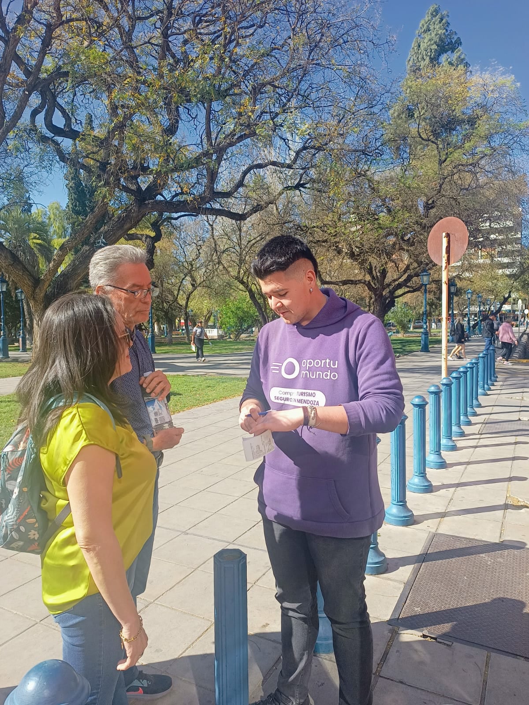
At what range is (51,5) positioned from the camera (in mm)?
11320

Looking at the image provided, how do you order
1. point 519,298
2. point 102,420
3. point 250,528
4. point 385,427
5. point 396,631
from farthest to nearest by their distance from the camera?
point 519,298, point 250,528, point 396,631, point 385,427, point 102,420

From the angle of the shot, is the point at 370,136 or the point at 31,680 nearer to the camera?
the point at 31,680

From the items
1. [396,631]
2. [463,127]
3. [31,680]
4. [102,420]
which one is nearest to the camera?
[31,680]

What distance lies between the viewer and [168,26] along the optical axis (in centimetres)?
1220

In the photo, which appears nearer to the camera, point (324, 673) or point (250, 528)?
point (324, 673)

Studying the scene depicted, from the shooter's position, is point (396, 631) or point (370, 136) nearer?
point (396, 631)

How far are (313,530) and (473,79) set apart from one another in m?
21.4

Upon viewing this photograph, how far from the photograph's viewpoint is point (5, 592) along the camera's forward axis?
128 inches

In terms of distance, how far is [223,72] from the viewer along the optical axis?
11.8m

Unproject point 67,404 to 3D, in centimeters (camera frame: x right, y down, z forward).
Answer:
(-59, 16, 150)

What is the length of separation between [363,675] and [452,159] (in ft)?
61.4

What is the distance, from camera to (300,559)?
2.03m

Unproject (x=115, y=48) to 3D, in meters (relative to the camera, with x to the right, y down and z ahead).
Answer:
(-3.50, -7.14, 11.69)

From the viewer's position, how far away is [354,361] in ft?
6.32

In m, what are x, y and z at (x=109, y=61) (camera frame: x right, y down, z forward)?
(-3.49, -6.53, 11.19)

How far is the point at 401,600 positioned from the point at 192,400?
8.45m

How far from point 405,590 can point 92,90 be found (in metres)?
12.8

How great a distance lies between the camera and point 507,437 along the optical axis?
7207 mm

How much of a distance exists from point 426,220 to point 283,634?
17.1m

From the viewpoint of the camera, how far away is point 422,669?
2.48 metres

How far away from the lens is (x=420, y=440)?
4.84m

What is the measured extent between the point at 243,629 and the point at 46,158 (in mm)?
14802
